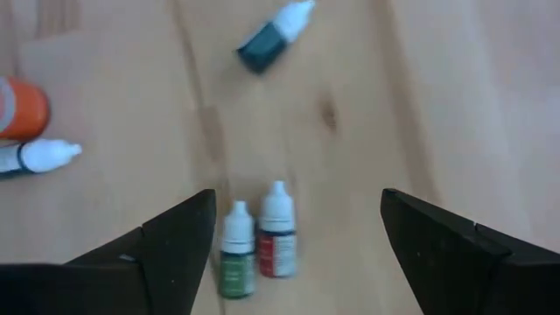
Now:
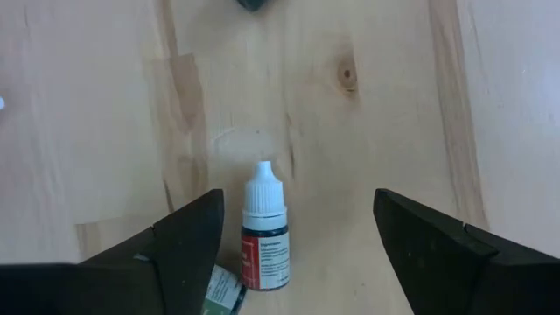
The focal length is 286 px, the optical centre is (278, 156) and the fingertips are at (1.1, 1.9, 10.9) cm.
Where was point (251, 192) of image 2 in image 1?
[268, 204]
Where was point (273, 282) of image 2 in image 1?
[285, 271]
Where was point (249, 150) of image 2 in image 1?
[262, 171]
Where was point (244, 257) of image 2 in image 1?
[263, 253]
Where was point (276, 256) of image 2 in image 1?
[287, 251]
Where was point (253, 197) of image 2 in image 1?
[270, 207]
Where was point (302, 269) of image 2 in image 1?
[308, 262]
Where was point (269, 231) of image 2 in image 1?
[282, 232]
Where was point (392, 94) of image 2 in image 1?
[364, 126]
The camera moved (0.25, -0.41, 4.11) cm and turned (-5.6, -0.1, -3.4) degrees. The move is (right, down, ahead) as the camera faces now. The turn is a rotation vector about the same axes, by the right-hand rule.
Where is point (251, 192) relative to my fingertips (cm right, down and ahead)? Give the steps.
Match in image 1: (268, 204)
Lens distortion: small
With the camera's turn undone = (268, 204) rotated by (5.6, 0.1, 3.4) degrees = (267, 175)
Parallax in y = 175 − 192 = -17 px
Pixels from centre = 175 − 156 = 19 px
Depth = (focal length × move down − pixels from centre × move ahead) ÷ parallax = (286 × (-0.41) − 19 × 4.11) ÷ (-17) = (-117.26 − 78.09) ÷ (-17) = -195.35 ÷ (-17) = 11.5 cm
Right of the camera = (x − centre x) × depth ÷ focal length = (251 − 278) × 11.5 ÷ 286 = -1.1 cm
Down from the camera = (y − centre y) × depth ÷ focal length = (192 − 156) × 11.5 ÷ 286 = 1.4 cm
Offset = (right, down, depth) − fingertips = (-1.1, 1.4, 11.5) − (1.1, 1.9, 10.9) = (-2.2, -0.5, 0.6) cm
Between the fingers? maybe
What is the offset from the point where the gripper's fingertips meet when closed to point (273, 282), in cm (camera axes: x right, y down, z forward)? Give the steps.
Match in image 1: (285, 271)
Lens distortion: small
With the camera's turn undone = (285, 271) rotated by (5.6, 0.1, 3.4) degrees = (279, 240)
Parallax in y = 240 − 282 = -42 px
Pixels from centre = 240 − 156 = 84 px
Depth = (focal length × move down − pixels from centre × move ahead) ÷ parallax = (286 × (-0.41) − 84 × 4.11) ÷ (-42) = (-117.26 − 345.24) ÷ (-42) = -462.5 ÷ (-42) = 11.0 cm
Right of the camera = (x − centre x) × depth ÷ focal length = (273 − 278) × 11.0 ÷ 286 = -0.2 cm
Down from the camera = (y − centre y) × depth ÷ focal length = (282 − 156) × 11.0 ÷ 286 = 4.8 cm
Offset = (right, down, depth) − fingertips = (-0.2, 4.8, 11.0) − (1.1, 1.9, 10.9) = (-1.3, 2.9, 0.1) cm
Between the fingers? no
